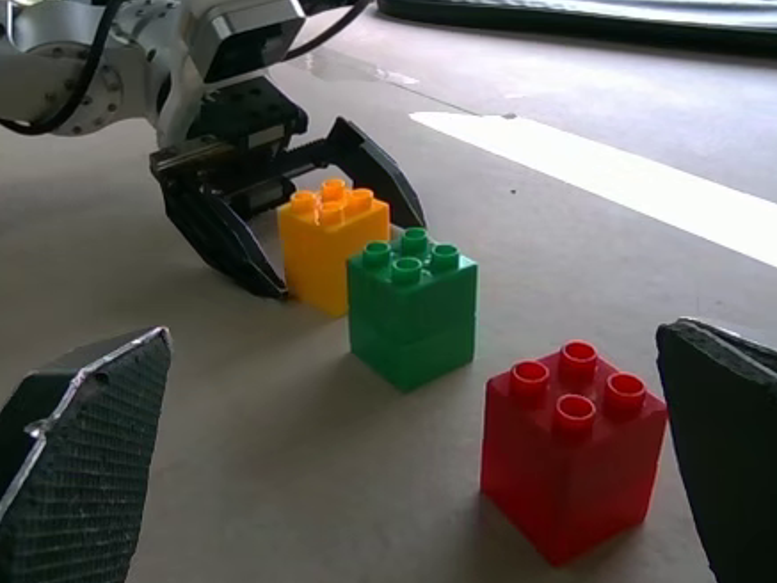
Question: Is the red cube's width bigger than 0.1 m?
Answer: nope

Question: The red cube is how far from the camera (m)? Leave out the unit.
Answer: 0.157

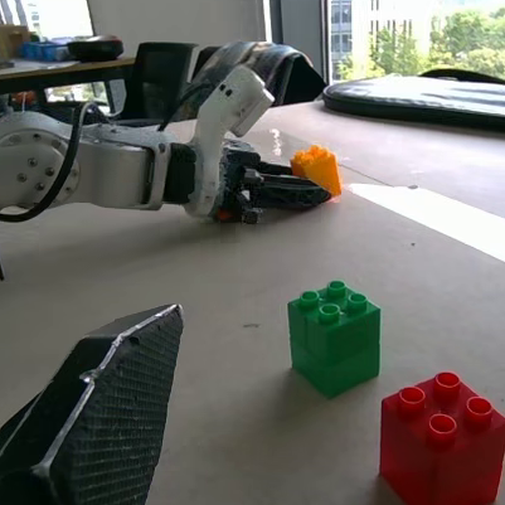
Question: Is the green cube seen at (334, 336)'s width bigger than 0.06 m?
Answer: nope

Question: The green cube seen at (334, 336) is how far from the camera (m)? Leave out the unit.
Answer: 0.220

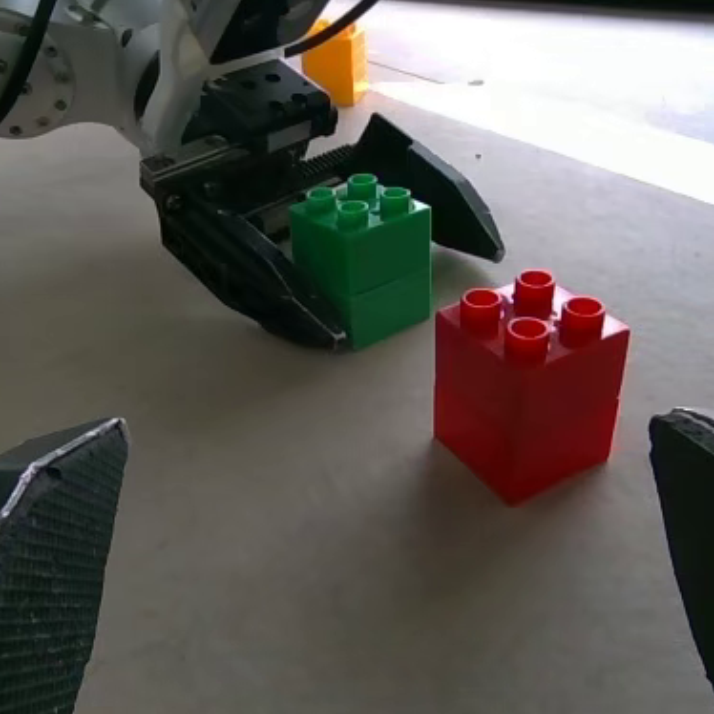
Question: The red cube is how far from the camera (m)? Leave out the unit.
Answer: 0.157

